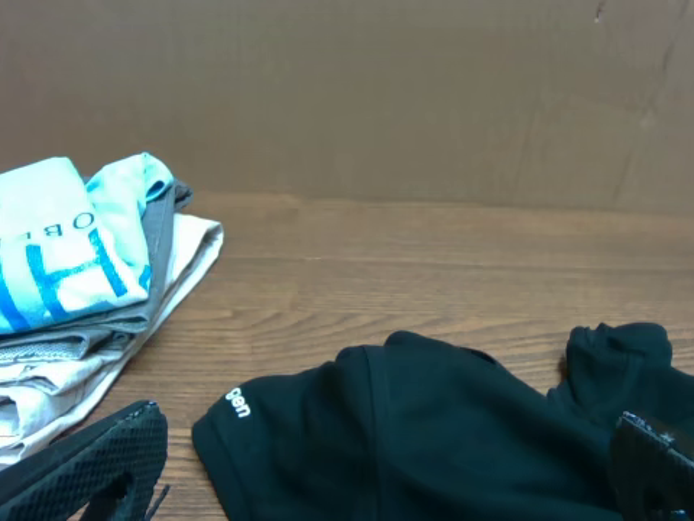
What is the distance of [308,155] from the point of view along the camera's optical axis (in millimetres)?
585

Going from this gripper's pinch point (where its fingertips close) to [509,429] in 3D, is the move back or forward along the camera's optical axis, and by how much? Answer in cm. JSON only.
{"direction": "forward", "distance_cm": 12.1}

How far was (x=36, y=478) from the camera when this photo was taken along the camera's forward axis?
0.07 meters

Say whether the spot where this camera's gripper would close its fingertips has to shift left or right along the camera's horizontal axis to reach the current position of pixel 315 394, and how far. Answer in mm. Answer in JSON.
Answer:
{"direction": "left", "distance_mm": 24}

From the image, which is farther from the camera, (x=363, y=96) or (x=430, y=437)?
(x=363, y=96)

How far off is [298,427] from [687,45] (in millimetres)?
587

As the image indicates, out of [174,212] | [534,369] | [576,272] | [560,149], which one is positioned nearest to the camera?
[534,369]

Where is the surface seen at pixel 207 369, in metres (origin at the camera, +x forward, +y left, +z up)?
(0.342, 0.098, -0.077)

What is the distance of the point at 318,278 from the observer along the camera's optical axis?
0.45 metres

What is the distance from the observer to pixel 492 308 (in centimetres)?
41.1

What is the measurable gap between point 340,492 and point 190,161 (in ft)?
1.56

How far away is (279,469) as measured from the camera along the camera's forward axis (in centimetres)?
25.4

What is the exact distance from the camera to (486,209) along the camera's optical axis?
0.60 metres

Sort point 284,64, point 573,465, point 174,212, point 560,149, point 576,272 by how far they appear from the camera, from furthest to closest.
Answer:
point 560,149
point 284,64
point 576,272
point 174,212
point 573,465

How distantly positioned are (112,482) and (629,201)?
68.4cm

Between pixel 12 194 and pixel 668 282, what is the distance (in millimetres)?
593

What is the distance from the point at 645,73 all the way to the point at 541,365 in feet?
1.30

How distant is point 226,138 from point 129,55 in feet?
0.42

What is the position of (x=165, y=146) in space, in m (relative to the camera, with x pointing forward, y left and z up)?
(0.586, 0.217, 0.136)

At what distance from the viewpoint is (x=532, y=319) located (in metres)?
0.40

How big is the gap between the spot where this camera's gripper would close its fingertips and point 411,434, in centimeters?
12.7

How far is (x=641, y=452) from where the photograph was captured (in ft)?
0.26

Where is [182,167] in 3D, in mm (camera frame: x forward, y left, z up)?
(600, 201, 115)

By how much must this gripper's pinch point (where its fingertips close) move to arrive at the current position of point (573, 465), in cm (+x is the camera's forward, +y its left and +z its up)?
(11.0, -9.5, -6.0)

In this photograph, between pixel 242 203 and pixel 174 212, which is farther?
pixel 242 203

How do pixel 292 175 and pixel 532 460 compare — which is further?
pixel 292 175

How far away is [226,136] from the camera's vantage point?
1.892 ft
